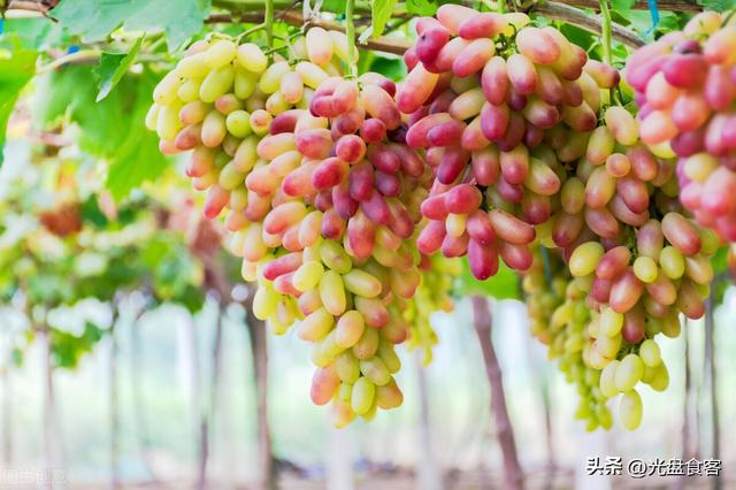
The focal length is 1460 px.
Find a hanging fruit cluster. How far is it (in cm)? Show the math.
Position in the image: (556, 194)
Edges: (442, 8), (666, 384)
Apparent size = sqrt((666 - 442)^2 + (384 - 8)^2) = 438 px
Physical size: about 28.8 cm
Distance = focal length * physical size / apparent size = 1460 * 28.8 / 438 = 96.0 cm
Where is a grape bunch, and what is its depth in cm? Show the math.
Position in the image: (313, 204)
Edges: (230, 41), (399, 404)
Apparent size = sqrt((399 - 230)^2 + (404 - 41)^2) = 400 px
Physical size: about 28.2 cm
Distance = focal length * physical size / apparent size = 1460 * 28.2 / 400 = 102.9 cm
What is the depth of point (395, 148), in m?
0.99
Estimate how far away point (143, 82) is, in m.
1.52
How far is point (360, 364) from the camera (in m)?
1.02
